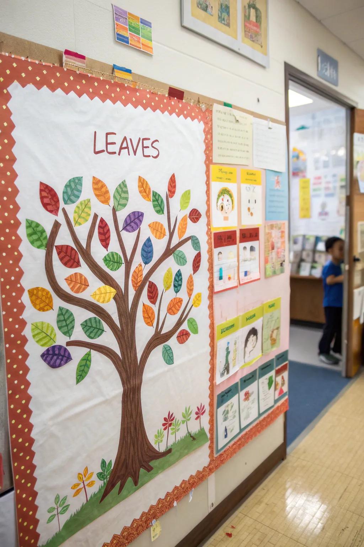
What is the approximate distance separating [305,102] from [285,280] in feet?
9.67

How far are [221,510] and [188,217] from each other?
1426mm

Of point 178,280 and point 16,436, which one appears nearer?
point 16,436

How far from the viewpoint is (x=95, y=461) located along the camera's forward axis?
1235 mm

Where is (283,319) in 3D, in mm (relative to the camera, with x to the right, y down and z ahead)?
(606, 275, 2277)

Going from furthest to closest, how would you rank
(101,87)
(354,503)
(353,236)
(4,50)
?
(353,236), (354,503), (101,87), (4,50)

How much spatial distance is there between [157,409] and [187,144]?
1.02 m

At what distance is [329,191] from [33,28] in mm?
4451

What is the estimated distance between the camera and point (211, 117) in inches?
63.1

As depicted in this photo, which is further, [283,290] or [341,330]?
[341,330]

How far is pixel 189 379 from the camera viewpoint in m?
1.57

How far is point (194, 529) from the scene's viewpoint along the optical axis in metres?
1.69

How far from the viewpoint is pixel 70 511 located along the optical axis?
1169 mm

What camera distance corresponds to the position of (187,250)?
1.51 m

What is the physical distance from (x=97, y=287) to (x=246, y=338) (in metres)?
0.99

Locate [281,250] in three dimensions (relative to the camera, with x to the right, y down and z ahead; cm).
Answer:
(57, -13, 219)

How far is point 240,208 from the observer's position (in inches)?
71.3

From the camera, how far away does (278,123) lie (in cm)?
207

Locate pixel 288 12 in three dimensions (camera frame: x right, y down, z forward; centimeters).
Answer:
(59, -143, 211)

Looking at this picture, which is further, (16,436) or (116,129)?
(116,129)

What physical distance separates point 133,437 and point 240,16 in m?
1.84

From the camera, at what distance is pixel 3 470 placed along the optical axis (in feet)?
3.34

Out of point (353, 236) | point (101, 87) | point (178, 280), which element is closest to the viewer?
point (101, 87)
